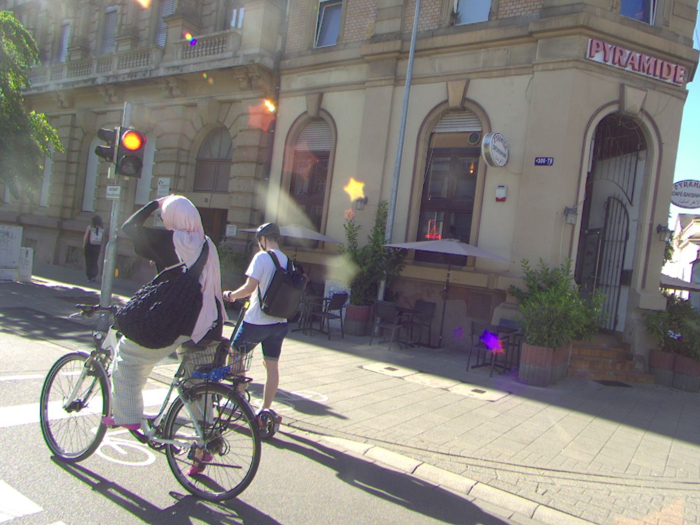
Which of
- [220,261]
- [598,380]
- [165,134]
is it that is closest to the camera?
[220,261]

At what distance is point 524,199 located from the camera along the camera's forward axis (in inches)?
387

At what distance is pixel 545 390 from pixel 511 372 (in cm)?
114

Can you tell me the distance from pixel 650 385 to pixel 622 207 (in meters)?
3.58

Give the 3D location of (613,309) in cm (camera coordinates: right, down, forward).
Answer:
(552, 94, 1038)

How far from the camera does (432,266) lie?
11.0m

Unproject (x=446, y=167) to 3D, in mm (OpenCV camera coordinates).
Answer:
(2365, -2234, 12542)

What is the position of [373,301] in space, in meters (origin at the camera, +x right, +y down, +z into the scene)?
(0.54, 0.84, 11.49)

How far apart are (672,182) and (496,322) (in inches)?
178

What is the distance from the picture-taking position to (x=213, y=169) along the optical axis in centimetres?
1624

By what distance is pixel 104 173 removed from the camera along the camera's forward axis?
19033 mm

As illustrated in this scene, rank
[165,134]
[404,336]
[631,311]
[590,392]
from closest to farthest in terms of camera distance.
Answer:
1. [590,392]
2. [631,311]
3. [404,336]
4. [165,134]

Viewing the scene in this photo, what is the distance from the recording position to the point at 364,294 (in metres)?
11.2

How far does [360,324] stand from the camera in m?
11.0

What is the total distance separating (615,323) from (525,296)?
241 centimetres

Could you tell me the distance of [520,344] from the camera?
949 cm

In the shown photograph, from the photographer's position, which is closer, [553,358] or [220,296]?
[220,296]

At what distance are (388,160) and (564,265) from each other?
464 centimetres

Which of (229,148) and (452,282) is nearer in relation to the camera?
(452,282)

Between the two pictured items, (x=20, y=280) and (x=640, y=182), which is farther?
(x=20, y=280)

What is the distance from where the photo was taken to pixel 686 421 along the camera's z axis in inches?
269

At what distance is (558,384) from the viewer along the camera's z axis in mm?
8220

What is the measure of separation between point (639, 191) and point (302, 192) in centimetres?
860
